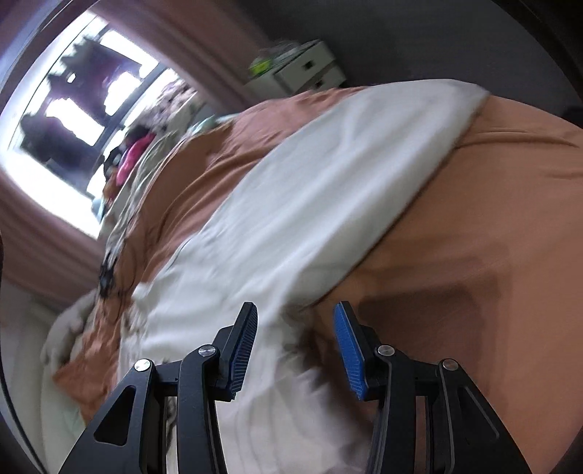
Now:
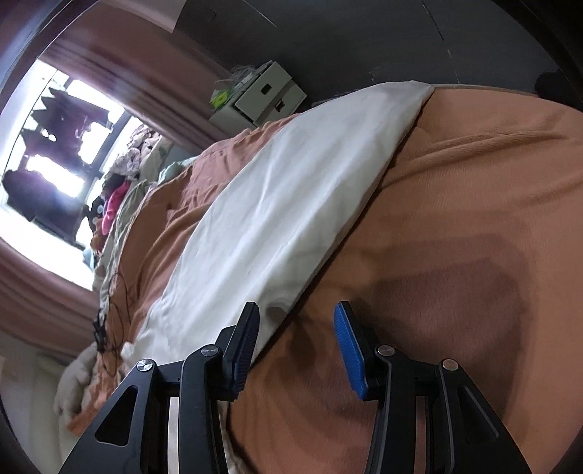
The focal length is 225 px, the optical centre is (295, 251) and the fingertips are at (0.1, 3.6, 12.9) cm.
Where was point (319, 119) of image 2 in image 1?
[395, 92]
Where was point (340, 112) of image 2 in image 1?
[415, 91]
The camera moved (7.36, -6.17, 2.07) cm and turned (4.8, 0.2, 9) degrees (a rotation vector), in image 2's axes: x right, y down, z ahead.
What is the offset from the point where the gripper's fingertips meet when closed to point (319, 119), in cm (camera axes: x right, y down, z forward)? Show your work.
In image 1: (395, 92)
Lens distortion: too large to triangulate
Estimated depth ≈ 22.6 cm
Right of the camera ≈ 2.7 cm
Down from the camera ≈ -15.2 cm
From the fingertips = (right, down, depth) - fingertips = (2.7, -15.2, 22.6) - (0.1, 3.6, 12.9) = (2.6, -18.8, 9.7) cm
Is that point where the fingertips would close? no
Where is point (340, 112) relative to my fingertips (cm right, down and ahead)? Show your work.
In image 1: (415, 91)
Lens distortion: too large to triangulate
Estimated depth ≈ 20.0 cm
Right of the camera ≈ 4.8 cm
Down from the camera ≈ -14.6 cm
From the fingertips = (right, down, depth) - fingertips = (4.8, -14.6, 20.0) - (0.1, 3.6, 12.9) = (4.7, -18.2, 7.1) cm
Is that point where the fingertips would close? no
